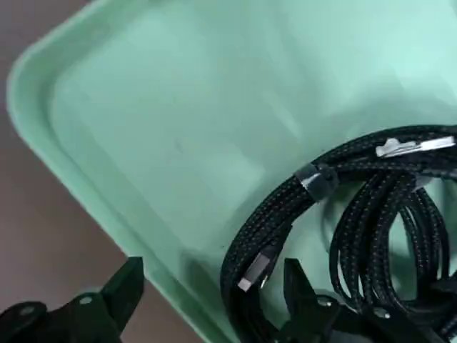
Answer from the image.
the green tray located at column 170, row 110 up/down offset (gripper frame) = 8.8 centimeters up
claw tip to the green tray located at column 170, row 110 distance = 9.5 centimeters
